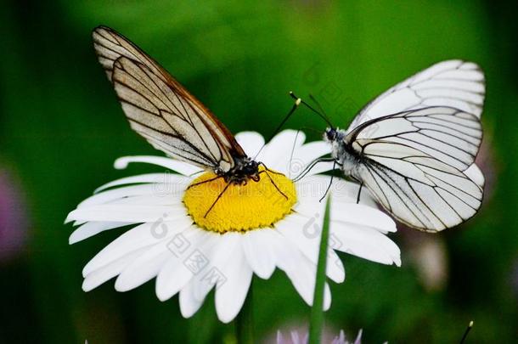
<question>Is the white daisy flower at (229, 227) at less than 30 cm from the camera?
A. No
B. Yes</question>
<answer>B.</answer>
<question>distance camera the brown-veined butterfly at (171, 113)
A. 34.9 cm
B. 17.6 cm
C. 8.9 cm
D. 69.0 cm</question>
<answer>B.</answer>
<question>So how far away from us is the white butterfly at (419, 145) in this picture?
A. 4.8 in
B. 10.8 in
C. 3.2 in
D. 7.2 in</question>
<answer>D.</answer>
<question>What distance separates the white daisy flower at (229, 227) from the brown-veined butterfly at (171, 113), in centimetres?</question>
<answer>2.6 cm.</answer>
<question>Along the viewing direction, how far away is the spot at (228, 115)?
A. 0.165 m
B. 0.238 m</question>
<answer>B.</answer>
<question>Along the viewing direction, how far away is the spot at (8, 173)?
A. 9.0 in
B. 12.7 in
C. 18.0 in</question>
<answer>A.</answer>
